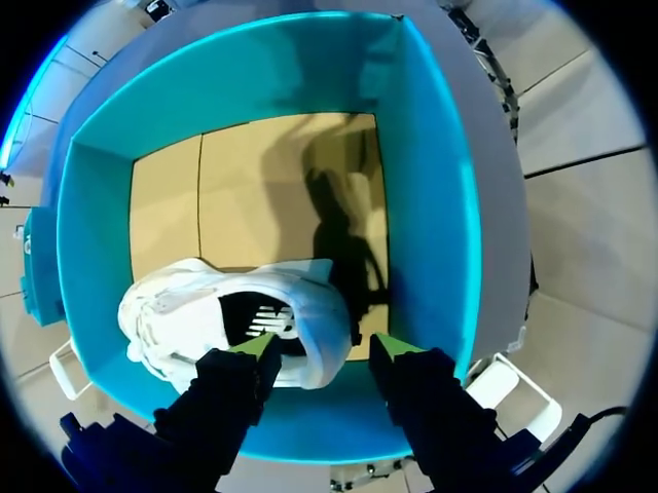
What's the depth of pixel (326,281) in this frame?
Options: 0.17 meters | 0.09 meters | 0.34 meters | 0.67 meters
0.17 meters
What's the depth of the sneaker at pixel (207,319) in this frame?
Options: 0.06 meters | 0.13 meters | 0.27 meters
0.13 meters
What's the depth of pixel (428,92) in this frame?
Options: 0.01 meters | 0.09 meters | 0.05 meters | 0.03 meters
0.09 meters
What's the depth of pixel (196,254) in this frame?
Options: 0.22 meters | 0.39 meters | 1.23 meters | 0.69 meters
0.22 meters
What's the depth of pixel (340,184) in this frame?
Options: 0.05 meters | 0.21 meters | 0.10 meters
0.21 meters
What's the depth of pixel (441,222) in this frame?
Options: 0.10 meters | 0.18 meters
0.10 meters
